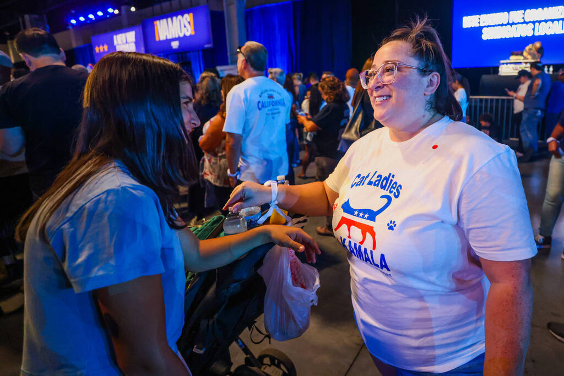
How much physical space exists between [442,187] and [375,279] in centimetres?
38

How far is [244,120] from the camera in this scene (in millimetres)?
3000

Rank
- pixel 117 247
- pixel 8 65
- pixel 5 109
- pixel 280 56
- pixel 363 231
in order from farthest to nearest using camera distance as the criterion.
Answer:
pixel 280 56 > pixel 8 65 > pixel 5 109 > pixel 363 231 > pixel 117 247

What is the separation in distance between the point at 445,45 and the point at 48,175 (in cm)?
1095

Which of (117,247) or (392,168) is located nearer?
(117,247)

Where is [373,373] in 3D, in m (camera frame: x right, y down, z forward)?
(0.55, 1.12, 2.22)

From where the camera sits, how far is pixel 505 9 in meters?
9.08

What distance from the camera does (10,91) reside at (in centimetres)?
258

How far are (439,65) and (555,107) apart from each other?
25.9ft

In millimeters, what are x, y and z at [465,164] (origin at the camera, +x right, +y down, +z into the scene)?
(511, -66, 1031)

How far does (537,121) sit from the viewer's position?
716 cm

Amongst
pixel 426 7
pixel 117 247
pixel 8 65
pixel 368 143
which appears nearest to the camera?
pixel 117 247

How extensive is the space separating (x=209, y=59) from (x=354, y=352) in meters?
14.1

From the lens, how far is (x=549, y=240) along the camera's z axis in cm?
364

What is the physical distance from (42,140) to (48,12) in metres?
19.2

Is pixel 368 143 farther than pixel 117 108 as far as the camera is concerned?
Yes

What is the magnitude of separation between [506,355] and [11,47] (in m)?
22.5

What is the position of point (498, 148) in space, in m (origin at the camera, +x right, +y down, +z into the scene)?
(0.61, -0.11, 1.04)

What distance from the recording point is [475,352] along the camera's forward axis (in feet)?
3.82

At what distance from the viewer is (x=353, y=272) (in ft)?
4.55

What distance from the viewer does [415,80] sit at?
1200mm

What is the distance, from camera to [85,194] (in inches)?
31.4
